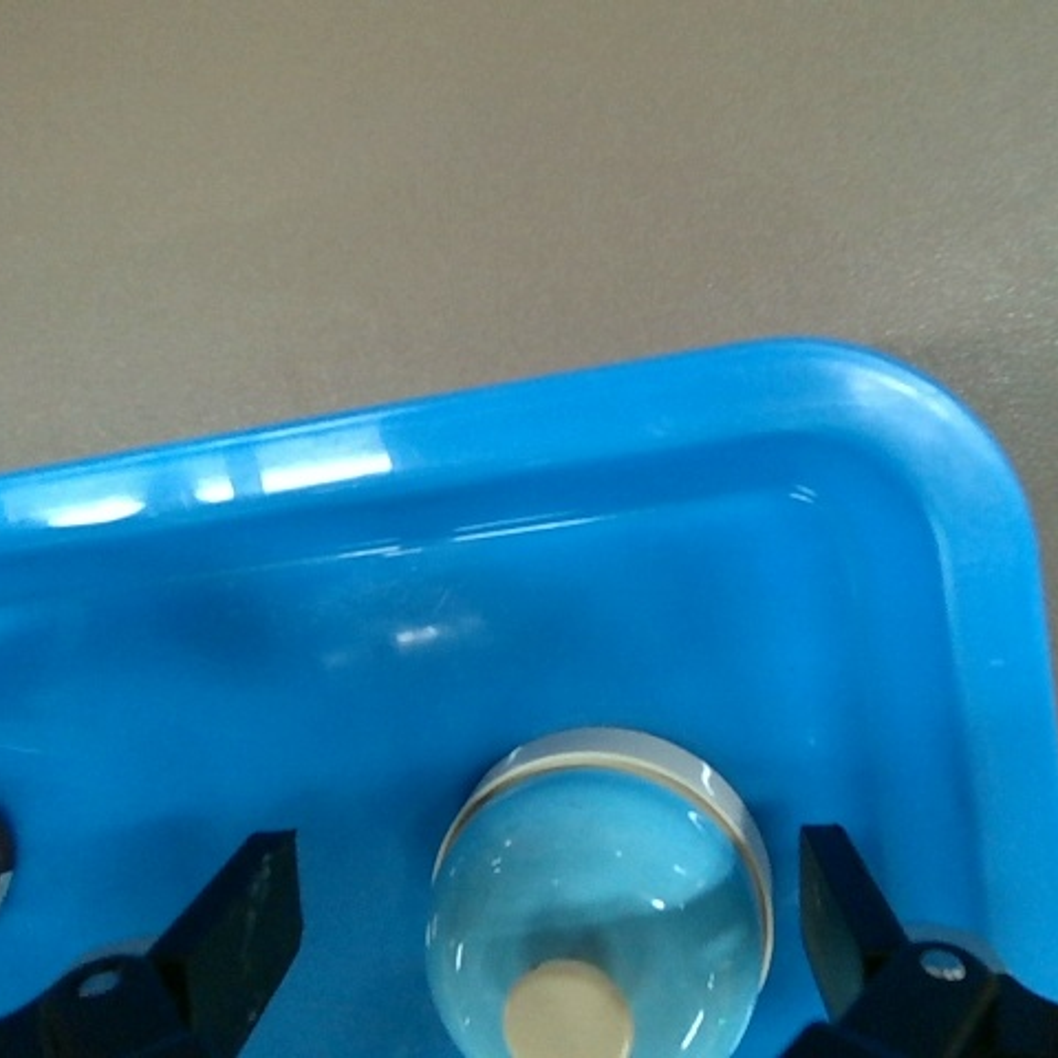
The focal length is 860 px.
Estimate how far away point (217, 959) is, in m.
0.118
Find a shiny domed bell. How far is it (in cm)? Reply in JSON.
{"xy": [594, 902], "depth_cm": 13.4}
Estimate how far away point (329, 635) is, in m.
0.172
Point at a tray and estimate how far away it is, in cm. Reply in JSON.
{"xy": [953, 508], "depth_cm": 12.5}
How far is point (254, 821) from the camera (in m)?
0.178
